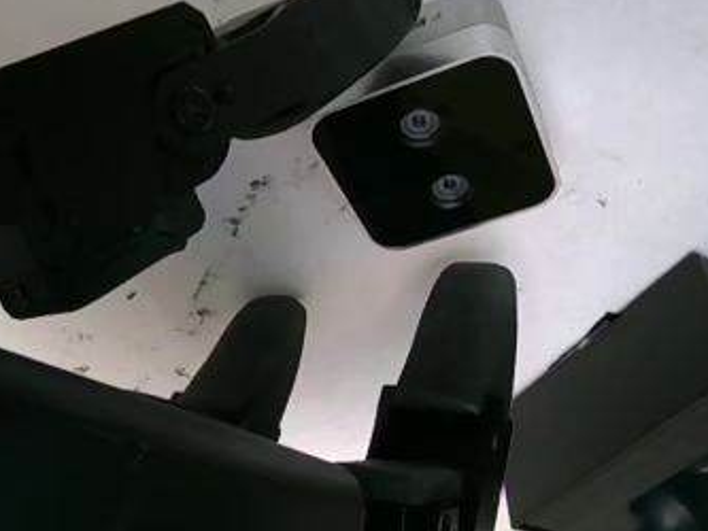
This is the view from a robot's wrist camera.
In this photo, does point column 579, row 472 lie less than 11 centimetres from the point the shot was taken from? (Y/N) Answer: N
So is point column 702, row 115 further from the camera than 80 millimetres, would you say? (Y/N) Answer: Y
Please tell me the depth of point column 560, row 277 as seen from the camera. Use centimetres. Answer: 22.2 centimetres
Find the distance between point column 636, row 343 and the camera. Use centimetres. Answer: 22.2 centimetres
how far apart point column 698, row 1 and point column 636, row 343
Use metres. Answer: 0.092 metres
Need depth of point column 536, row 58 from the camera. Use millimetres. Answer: 174 millimetres
